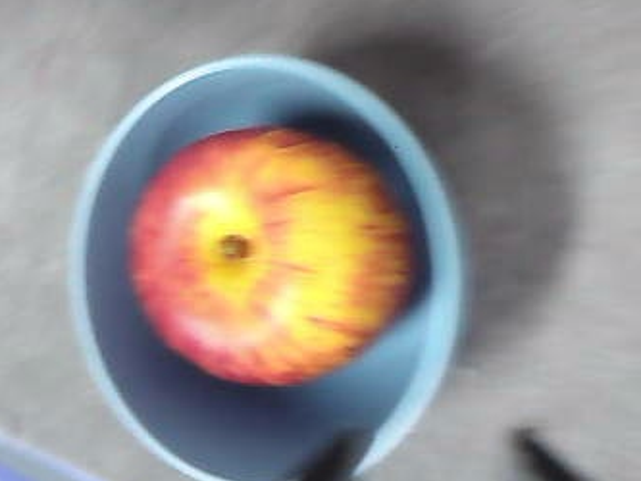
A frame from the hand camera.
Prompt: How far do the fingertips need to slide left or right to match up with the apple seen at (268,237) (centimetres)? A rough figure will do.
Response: left: 4

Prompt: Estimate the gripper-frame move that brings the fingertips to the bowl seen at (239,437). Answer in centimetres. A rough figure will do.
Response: left: 6; down: 7; forward: 11

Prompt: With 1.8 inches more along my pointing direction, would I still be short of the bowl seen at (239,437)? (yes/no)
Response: Yes

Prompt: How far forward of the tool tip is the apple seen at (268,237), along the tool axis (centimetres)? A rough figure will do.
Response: 10

